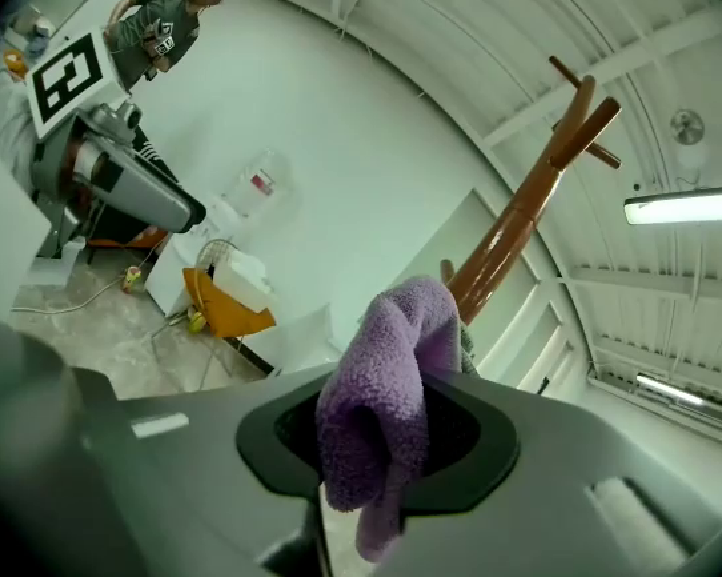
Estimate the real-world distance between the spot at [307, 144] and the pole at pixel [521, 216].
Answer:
1.59m
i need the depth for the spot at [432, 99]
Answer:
1.29m
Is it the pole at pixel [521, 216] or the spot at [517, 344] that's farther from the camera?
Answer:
The spot at [517, 344]
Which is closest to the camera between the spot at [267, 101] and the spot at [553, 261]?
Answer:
The spot at [267, 101]
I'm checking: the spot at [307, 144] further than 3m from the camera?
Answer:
No
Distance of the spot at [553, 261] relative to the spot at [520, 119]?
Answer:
1.78m
